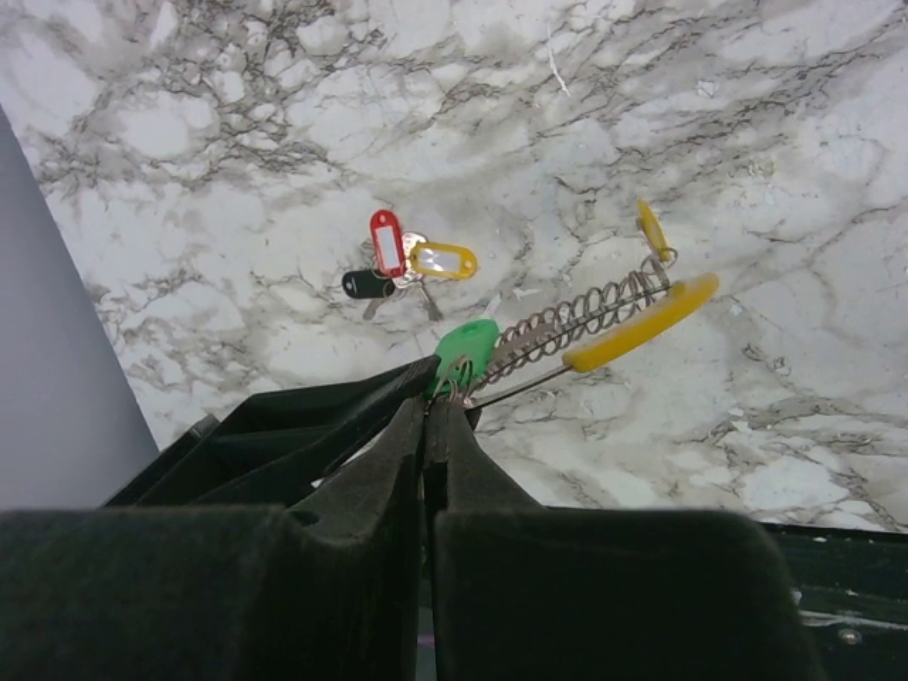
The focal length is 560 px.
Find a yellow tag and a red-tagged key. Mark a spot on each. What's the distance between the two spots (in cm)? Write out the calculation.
Yellow tag: at (433, 258), depth ≈ 39.0 cm
Red-tagged key: at (386, 227), depth ≈ 39.8 cm
Difference across the image ≈ 4.1 cm
Depth difference = 39.8 - 39.0 = 0.8 cm
Total distance = √(difference across the image² + depth difference²) = √(4.1² + 0.8²) = 4.2 cm
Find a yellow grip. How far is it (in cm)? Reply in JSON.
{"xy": [590, 358], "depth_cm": 15.9}
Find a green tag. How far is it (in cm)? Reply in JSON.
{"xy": [471, 341], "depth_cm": 18.4}
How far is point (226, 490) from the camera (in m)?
0.151
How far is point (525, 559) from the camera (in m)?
0.032
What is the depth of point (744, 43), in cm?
27.4
